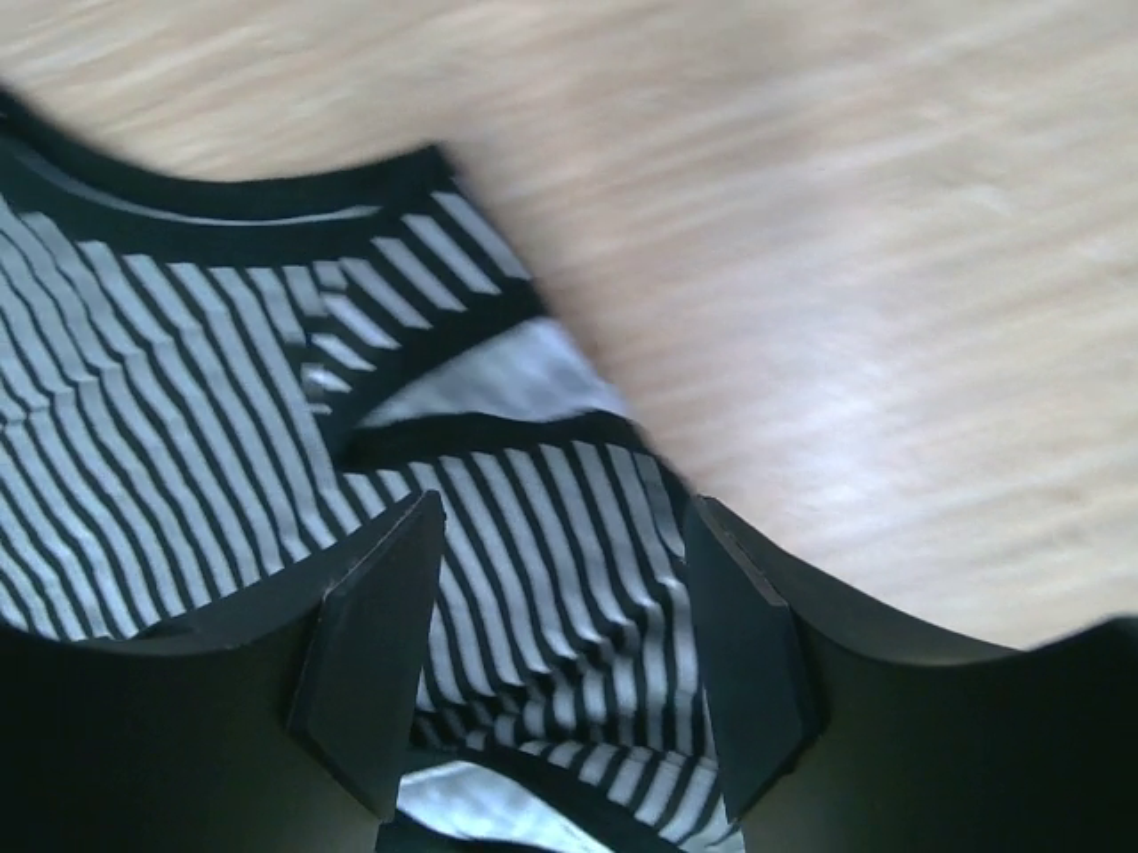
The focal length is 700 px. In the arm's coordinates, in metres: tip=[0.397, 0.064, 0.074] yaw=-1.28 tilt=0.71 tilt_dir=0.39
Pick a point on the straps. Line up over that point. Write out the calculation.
Straps: pixel (480, 436)
Going straight down, the gripper lands at: (575, 461)
Offset right in the picture: about -0.026 m
Offset up in the picture: about 0.006 m
Picture right, in the arm's axes = (cos(yaw), sin(yaw)) = (cos(-1.28), sin(-1.28)) = (0.287, -0.958)
Picture up, in the arm's axes = (-sin(yaw), cos(yaw)) = (0.958, 0.287)
Move = offset right * picture right + offset up * picture up = -0.026 * (0.287, -0.958) + 0.006 * (0.958, 0.287) = (-0.002, 0.027) m
Target = tip + move = (0.397, 0.064) + (-0.002, 0.027) = (0.395, 0.091) m
Distance to move = sqrt((-0.002)^2 + 0.027^2) = 0.027 m
Lined up before moving (within 0.02 m)? 0.027 >= 0.02, so no
